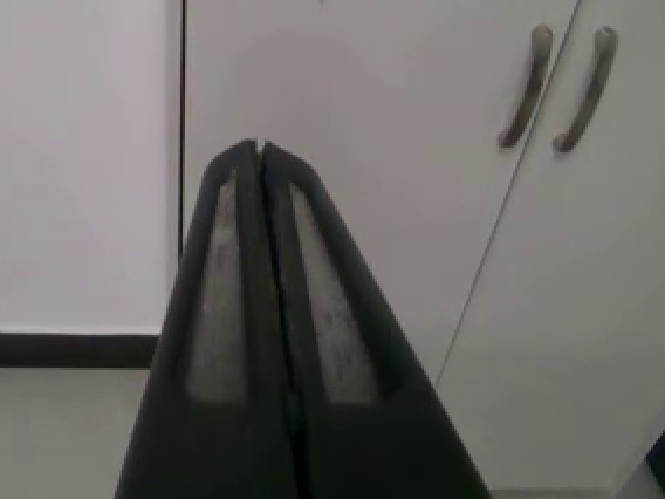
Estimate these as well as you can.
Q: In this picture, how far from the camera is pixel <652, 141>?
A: 61.8 centimetres.
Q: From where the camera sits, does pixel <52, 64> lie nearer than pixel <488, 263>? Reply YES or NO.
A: NO.
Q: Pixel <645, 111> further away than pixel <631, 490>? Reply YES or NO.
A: NO.
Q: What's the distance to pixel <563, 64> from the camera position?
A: 55.4 centimetres.
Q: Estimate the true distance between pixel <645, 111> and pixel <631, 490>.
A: 75.1 centimetres.
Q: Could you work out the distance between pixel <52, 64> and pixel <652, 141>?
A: 58.3 centimetres.
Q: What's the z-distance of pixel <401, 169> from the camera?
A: 59.3 centimetres.
